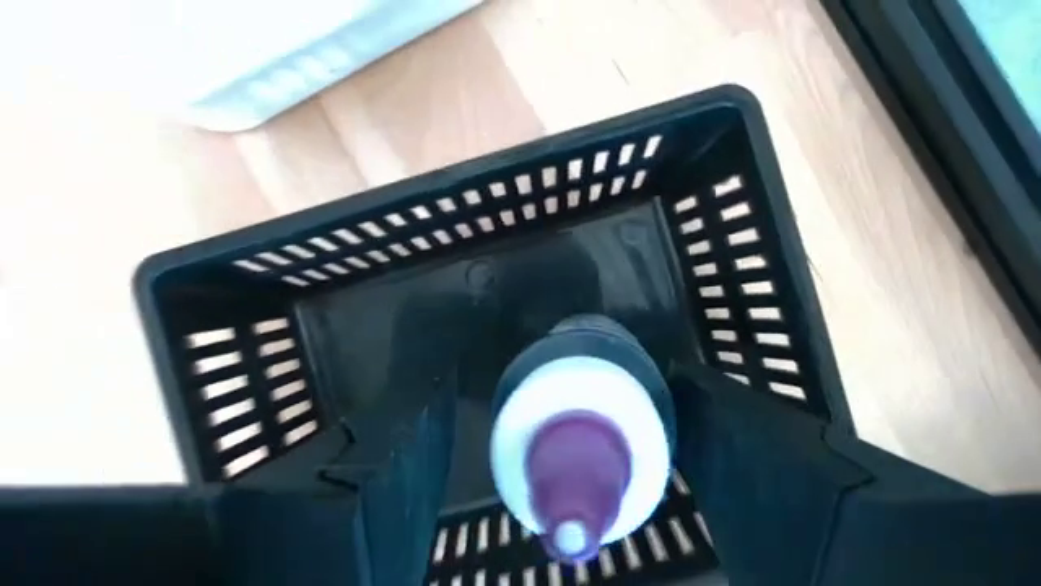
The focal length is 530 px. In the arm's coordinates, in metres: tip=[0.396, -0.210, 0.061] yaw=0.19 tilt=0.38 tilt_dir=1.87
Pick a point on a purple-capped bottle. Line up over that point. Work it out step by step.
Purple-capped bottle: at (583, 430)
Spot straight below the gripper: (570, 380)
Error right in the picture ≈ 0.000 m
Error up in the picture ≈ -0.001 m
Picture right, in the arm's axes = (cos(yaw), sin(yaw)) = (cos(0.19), sin(0.19)) = (0.982, 0.189)
Picture up, in the arm's axes = (-sin(yaw), cos(yaw)) = (-0.189, 0.982)
Move = error right × picture right + error up × picture up = 0.000 × (0.982, 0.189) + (-0.001) × (-0.189, 0.982) = (0.000, -0.001) m
Target = tip + move = (0.396, -0.210) + (0.000, -0.001) = (0.396, -0.211) m
Distance to move = √(0.000² + (-0.001)²) = 0.001 m
Lined up before the move (within 0.02 m)? 0.001 < 0.02, so yes
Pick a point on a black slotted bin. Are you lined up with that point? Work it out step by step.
Black slotted bin: at (316, 311)
Spot straight below the gripper: (570, 380)
Error right in the picture ≈ -0.081 m
Error up in the picture ≈ 0.012 m
Picture right, in the arm's axes = (cos(yaw), sin(yaw)) = (cos(0.19), sin(0.19)) = (0.982, 0.189)
Picture up, in the arm's axes = (-sin(yaw), cos(yaw)) = (-0.189, 0.982)
Move = error right × picture right + error up × picture up = -0.081 × (0.982, 0.189) + 0.012 × (-0.189, 0.982) = (-0.082, -0.004) m
Target = tip + move = (0.396, -0.210) + (-0.082, -0.004) = (0.314, -0.214) m
Distance to move = √((-0.082)² + (-0.004)²) = 0.082 m
Lined up (within 0.02 m)? 0.082 ≥ 0.02, so no
